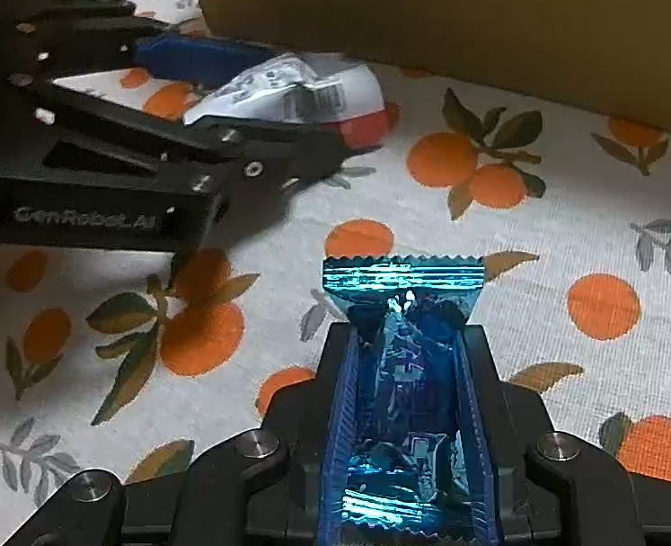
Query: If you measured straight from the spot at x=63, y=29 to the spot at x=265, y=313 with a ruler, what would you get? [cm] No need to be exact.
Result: 12 cm
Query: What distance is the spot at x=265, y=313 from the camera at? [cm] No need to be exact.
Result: 16 cm
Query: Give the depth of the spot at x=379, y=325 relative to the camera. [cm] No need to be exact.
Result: 12 cm
